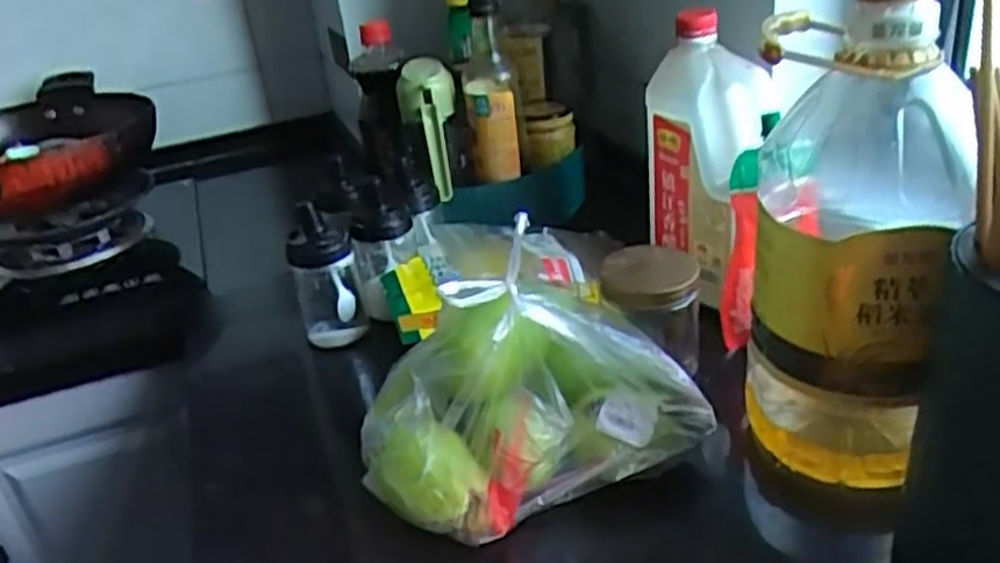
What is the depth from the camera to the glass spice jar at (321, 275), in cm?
78.8
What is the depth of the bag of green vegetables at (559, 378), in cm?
57.7
